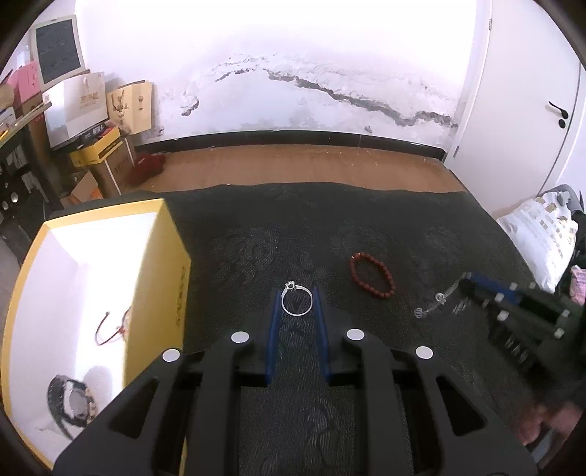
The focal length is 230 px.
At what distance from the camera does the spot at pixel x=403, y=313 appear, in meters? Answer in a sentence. The distance between the lens and the spot at pixel x=403, y=313 is 0.244 meters.
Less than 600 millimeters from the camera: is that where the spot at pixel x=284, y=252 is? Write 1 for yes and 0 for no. 1
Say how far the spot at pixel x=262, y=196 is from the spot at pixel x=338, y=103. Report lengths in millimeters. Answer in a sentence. Taking depth into account, the spot at pixel x=262, y=196 and the spot at pixel x=338, y=103 are 1250 millimeters apart.
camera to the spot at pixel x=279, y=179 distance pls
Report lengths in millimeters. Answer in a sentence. The estimated depth of the spot at pixel x=279, y=179 from the camera is 1177 millimeters.
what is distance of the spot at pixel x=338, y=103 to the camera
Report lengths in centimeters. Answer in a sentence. The range from the camera to the spot at pixel x=338, y=103 is 126.2 centimeters.
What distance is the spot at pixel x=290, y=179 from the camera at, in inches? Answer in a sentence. From where the picture was taken, the spot at pixel x=290, y=179 is about 46.5 inches away.
